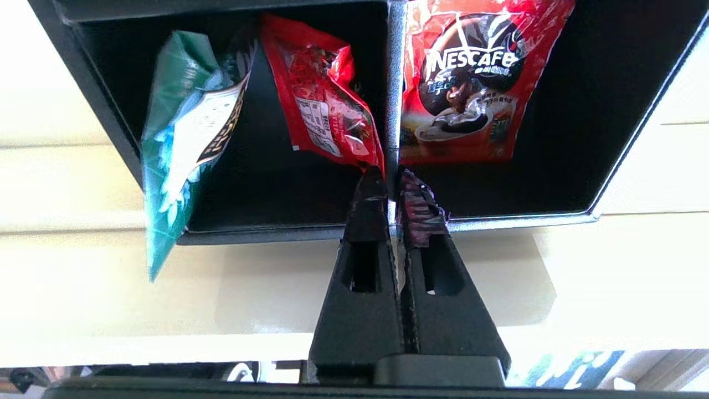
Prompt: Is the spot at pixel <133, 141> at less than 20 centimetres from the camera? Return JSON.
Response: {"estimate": true}

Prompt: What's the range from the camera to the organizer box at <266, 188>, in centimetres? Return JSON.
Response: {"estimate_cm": 18.0}

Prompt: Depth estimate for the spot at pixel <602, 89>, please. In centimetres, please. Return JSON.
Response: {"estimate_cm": 15.5}

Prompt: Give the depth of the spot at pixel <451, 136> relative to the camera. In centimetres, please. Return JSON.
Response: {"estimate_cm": 18.7}

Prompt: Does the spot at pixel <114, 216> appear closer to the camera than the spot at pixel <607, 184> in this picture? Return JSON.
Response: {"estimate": false}

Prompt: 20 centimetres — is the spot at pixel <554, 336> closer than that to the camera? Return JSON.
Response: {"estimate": true}

